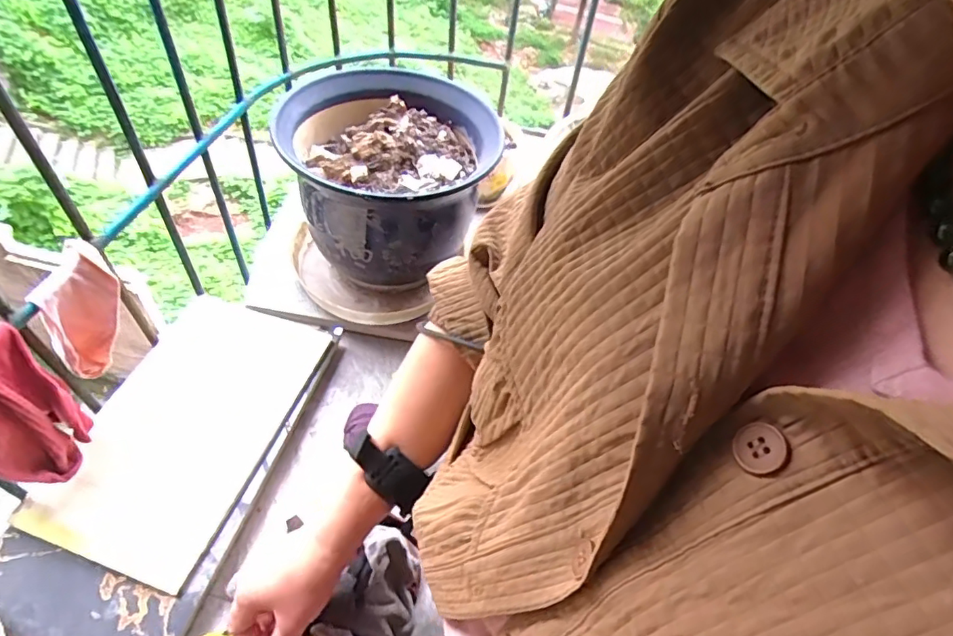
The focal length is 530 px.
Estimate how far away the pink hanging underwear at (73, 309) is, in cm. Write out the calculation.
Endpoints: (80, 239), (80, 378)
Actual size: about 14.7 cm
Size in the image = 378 - 239 = 139 px
Distance from the camera = focal length * actual size / size in the image = 530 * 14.7 / 139 = 56.1 cm
